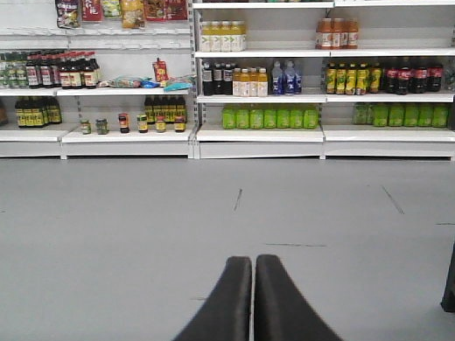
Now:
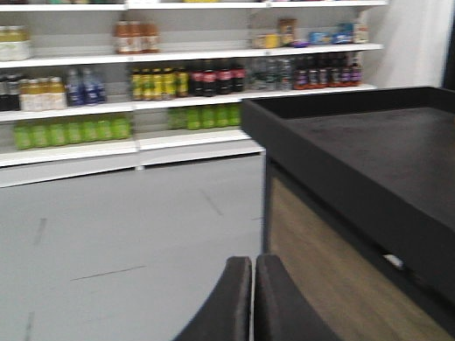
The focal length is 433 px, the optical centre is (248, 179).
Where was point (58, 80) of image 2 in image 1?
[264, 70]
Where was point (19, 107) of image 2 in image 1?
[231, 92]
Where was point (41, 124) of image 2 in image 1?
[245, 108]
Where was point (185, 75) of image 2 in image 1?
[379, 72]
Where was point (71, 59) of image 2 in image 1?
[277, 52]
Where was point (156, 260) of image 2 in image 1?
[335, 243]
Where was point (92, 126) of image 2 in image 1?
[285, 114]
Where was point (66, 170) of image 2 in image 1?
[259, 151]
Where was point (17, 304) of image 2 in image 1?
[219, 255]
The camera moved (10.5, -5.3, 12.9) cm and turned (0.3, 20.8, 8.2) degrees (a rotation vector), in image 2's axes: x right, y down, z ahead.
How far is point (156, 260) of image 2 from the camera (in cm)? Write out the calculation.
Same point in image 1: (335, 243)
Lens distortion: small
With the camera's turn undone = (335, 243) rotated by (-0.3, -20.8, -8.2) degrees = (185, 243)
Shift in x = 185 - 156 = 29 px
Pixels from centre = 185 - 248 = -63 px
Depth = (focal length * move right - pixels from centre * move ahead) / shift = (433 * 10.5 - (-63) * 12.9) / 29 = (4546.5 - (-812.7)) / 29 = 5359.2 / 29 = 184.8 cm
